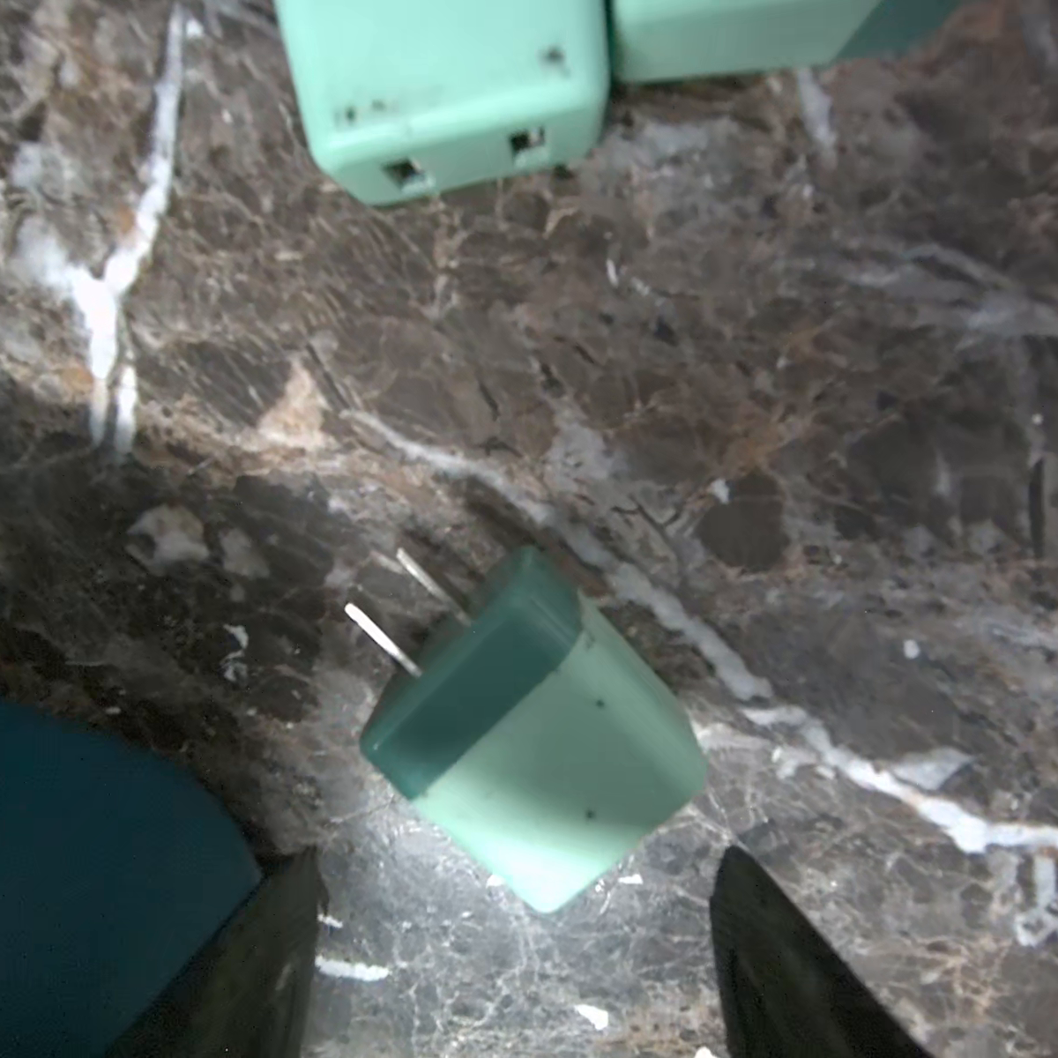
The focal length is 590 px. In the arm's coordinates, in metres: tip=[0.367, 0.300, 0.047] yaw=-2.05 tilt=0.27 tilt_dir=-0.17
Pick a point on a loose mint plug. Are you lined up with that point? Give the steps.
Loose mint plug: pixel (536, 731)
Spot straight below the gripper: (511, 853)
Error right in the picture ~ 0.005 m
Error up in the picture ~ 0.022 m
Picture right, in the arm's axes = (cos(yaw), sin(yaw)) = (cos(-2.05), sin(-2.05)) = (-0.461, -0.887)
Picture up, in the arm's axes = (-sin(yaw), cos(yaw)) = (0.887, -0.461)
Move = error right * picture right + error up * picture up = 0.005 * (-0.461, -0.887) + 0.022 * (0.887, -0.461) = (0.017, -0.015) m
Goal = tip + move = (0.367, 0.300) + (0.017, -0.015) = (0.384, 0.285) m
Length of the move = sqrt(0.017**2 + (-0.015)**2) = 0.023 m
Lined up (within 0.02 m)? 0.023 >= 0.02, so no
